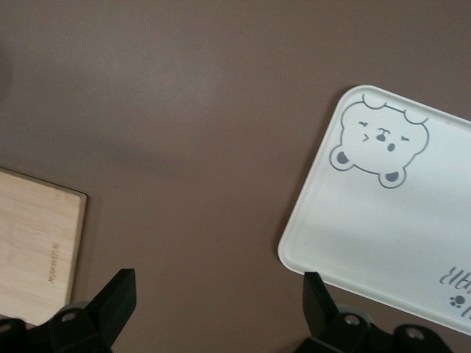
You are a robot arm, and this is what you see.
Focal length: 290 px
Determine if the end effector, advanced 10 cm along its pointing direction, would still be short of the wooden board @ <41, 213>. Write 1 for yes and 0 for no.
1
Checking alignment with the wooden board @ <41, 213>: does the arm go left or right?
left
